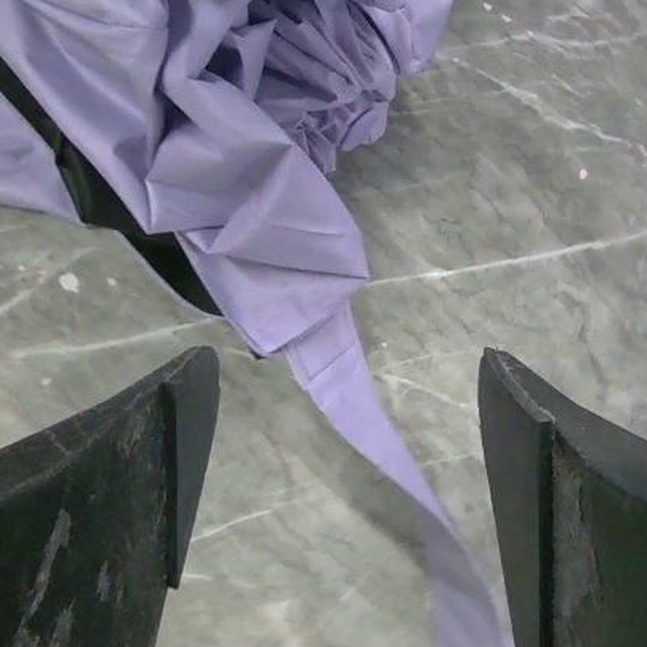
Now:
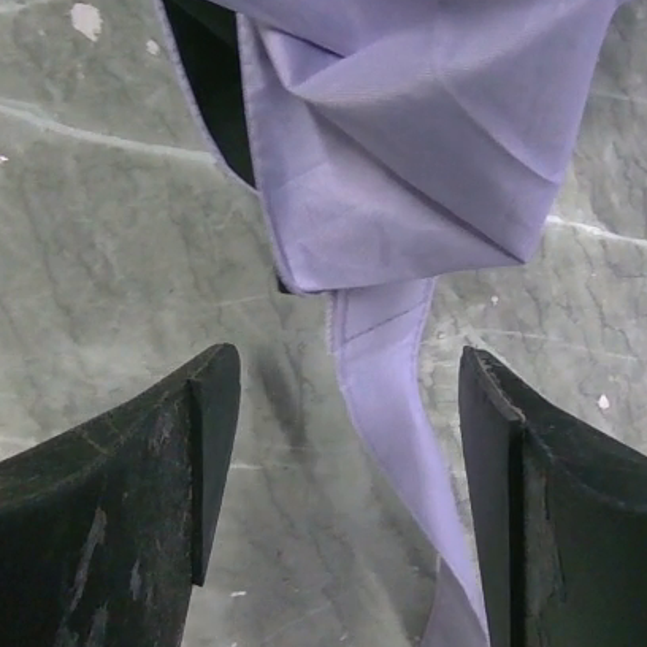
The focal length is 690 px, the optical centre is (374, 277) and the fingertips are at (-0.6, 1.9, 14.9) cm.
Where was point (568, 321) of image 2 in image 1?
[442, 338]
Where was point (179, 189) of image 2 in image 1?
[156, 356]
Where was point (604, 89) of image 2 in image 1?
[401, 185]
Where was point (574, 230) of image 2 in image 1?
[420, 279]
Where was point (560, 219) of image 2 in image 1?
[407, 276]
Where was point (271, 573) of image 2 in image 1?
[306, 580]
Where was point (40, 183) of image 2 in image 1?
[74, 385]
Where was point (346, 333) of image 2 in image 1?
[309, 372]
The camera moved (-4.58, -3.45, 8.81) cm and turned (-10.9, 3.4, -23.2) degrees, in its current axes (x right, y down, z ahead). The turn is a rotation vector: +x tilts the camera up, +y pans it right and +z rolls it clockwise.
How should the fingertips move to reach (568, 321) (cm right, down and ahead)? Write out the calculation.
Same point in image 1: (442, 338)
Lens distortion: small
With the camera's turn undone = (442, 338) rotated by (10.9, -3.4, 23.2) degrees = (399, 223)
Shift in x = 399 − 568 = -169 px
Pixels from centre = 399 − 374 = 25 px
Depth = (focal length × move right − pixels from centre × move ahead) ÷ shift = (690 × (-4.58) − 25 × 8.81) ÷ (-169) = (-3160.2 − 220.25) ÷ (-169) = -3380.45 ÷ (-169) = 20.0 cm
Right of the camera = (x − centre x) × depth ÷ focal length = (568 − 374) × 20.0 ÷ 690 = 5.6 cm
Down from the camera = (y − centre y) × depth ÷ focal length = (321 − 277) × 20.0 ÷ 690 = 1.3 cm
From the fingertips = (right, down, depth) − fingertips = (5.6, 1.3, 20.0) − (-0.6, 1.9, 14.9) = (6.2, -0.6, 5.1) cm
Between the fingers? no
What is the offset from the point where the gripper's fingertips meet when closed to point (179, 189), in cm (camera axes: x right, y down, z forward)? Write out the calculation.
Same point in image 1: (156, 356)
Lens distortion: small
With the camera's turn undone = (156, 356) rotated by (10.9, -3.4, 23.2) degrees = (122, 125)
Shift in y = 125 − 189 = -64 px
Pixels from centre = 125 − 277 = -152 px
Depth = (focal length × move down − pixels from centre × move ahead) ÷ shift = (690 × (-3.45) − (-152) × 8.81) ÷ (-64) = (-2380.5 − (-1339.12)) ÷ (-64) = -1041.38 ÷ (-64) = 16.3 cm
Right of the camera = (x − centre x) × depth ÷ focal length = (179 − 374) × 16.3 ÷ 690 = -4.6 cm
Down from the camera = (y − centre y) × depth ÷ focal length = (189 − 277) × 16.3 ÷ 690 = -2.1 cm
From the fingertips = (right, down, depth) − fingertips = (-4.6, -2.1, 16.3) − (-0.6, 1.9, 14.9) = (-4.0, -4.0, 1.4) cm
Between the fingers? no
